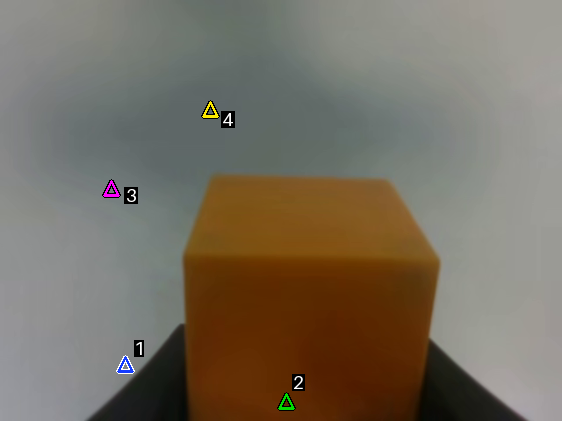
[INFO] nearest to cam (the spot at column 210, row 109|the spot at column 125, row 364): spot at column 210, row 109
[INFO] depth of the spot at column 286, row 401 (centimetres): 8
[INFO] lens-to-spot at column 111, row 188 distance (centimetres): 20
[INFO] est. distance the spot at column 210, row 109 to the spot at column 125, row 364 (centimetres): 16
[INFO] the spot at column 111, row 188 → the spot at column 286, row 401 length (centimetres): 15
